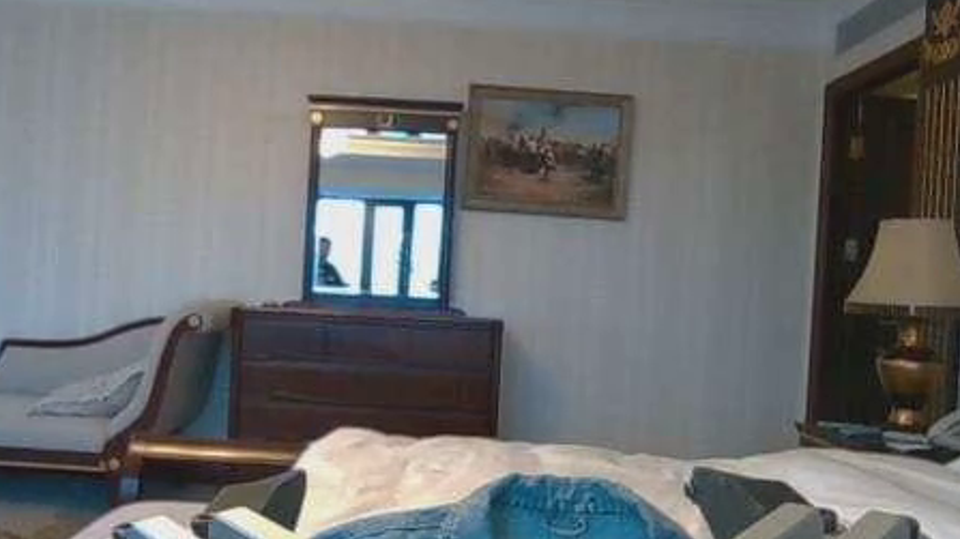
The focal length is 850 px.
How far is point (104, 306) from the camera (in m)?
4.01
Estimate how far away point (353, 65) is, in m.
4.05
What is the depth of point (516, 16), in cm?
408.2
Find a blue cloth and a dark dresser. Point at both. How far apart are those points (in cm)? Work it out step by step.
Blue cloth: at (522, 516), depth ≈ 80.3 cm
Dark dresser: at (316, 368), depth ≈ 358.5 cm
Offset across the image ≈ 66.5 cm
Depth offset = 358.5 - 80.3 = 278.2 cm
Straight-line distance = sqrt(offset across the image^2 + depth offset^2) = sqrt(66.5^2 + 278.2^2) = 286.0 cm
